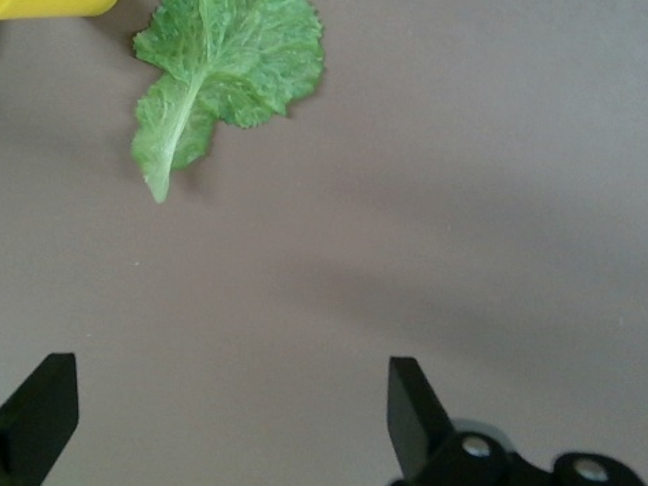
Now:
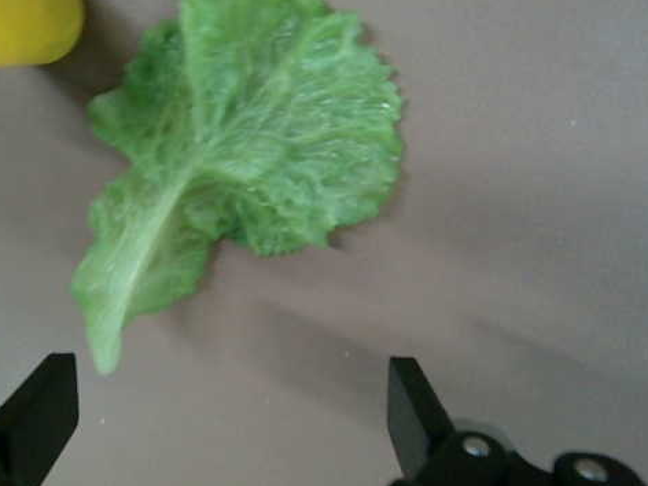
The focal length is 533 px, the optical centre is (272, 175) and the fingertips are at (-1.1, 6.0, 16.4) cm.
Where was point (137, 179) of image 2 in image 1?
[171, 81]
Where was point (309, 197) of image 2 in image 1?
[275, 83]
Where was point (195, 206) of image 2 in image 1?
[206, 96]
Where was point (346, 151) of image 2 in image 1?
[292, 57]
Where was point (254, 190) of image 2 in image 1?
[241, 83]
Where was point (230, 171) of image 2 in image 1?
[229, 70]
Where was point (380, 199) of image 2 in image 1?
[314, 82]
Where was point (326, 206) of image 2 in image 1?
[285, 87]
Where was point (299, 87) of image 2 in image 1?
[266, 20]
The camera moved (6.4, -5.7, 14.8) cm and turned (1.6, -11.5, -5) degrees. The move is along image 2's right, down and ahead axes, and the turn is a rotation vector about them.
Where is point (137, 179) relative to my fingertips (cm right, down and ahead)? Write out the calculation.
In image 1: (171, 81)
Lens distortion: small
With the camera's turn undone = (171, 81) rotated by (-1.6, 11.5, 5) degrees = (287, 94)
Disparity in x = 287 − 137 = 150 px
Pixels from centre = 287 − 272 = 15 px
Depth = (focal length × move right − pixels from centre × move ahead) ÷ disparity = (533 × 6.4 − 15 × 14.8) ÷ 150 = (3411.2 − 222) ÷ 150 = 3189.2 ÷ 150 = 21.3 cm
Right of the camera = (x − centre x) × depth ÷ focal length = (137 − 272) × 21.3 ÷ 533 = -5.4 cm
Down from the camera = (y − centre y) × depth ÷ focal length = (179 − 175) × 21.3 ÷ 533 = 0.2 cm
Offset = (right, down, depth) − fingertips = (-5.4, 0.2, 21.3) − (-1.1, 6.0, 16.4) = (-4.3, -5.8, 4.9) cm
If I closed now, would that point be between the fingertips? no
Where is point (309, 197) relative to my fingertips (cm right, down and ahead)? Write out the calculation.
In image 1: (275, 83)
Lens distortion: small
With the camera's turn undone = (275, 83) rotated by (-1.6, 11.5, 5) degrees = (391, 102)
Disparity in y = 102 − 197 = -95 px
Pixels from centre = 102 − 175 = -73 px
Depth = (focal length × move down − pixels from centre × move ahead) ÷ disparity = (533 × (-5.7) − (-73) × 14.8) ÷ (-95) = (-3038.1 − (-1080.4)) ÷ (-95) = -1957.7 ÷ (-95) = 20.6 cm
Right of the camera = (x − centre x) × depth ÷ focal length = (309 − 272) × 20.6 ÷ 533 = 1.4 cm
Down from the camera = (y − centre y) × depth ÷ focal length = (197 − 175) × 20.6 ÷ 533 = 0.9 cm
Offset = (right, down, depth) − fingertips = (1.4, 0.9, 20.6) − (-1.1, 6.0, 16.4) = (2.5, -5.1, 4.2) cm
If I closed now, would that point be between the fingertips? no
